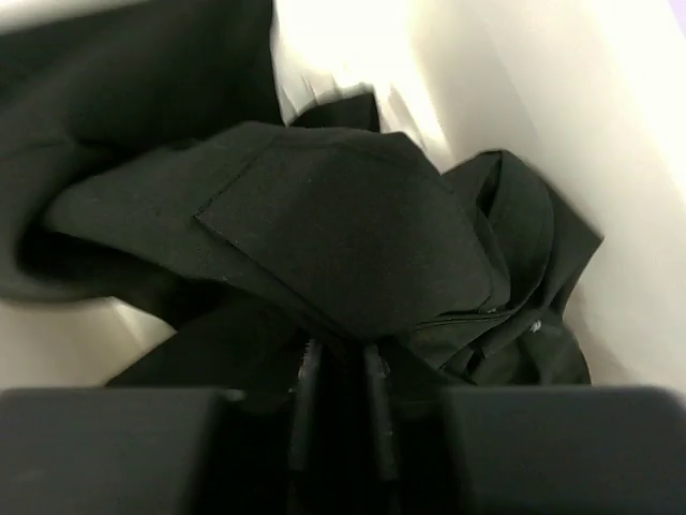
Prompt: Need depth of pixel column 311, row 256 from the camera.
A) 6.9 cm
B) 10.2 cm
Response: B) 10.2 cm

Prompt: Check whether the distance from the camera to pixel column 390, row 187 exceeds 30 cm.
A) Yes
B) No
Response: B) No

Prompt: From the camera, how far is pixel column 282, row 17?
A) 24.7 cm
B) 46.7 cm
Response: A) 24.7 cm

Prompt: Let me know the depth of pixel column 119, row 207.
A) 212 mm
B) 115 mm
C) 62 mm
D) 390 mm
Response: B) 115 mm

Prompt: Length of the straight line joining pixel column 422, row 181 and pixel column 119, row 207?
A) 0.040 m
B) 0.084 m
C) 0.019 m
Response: B) 0.084 m

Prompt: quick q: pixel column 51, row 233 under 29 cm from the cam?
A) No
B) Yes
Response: B) Yes

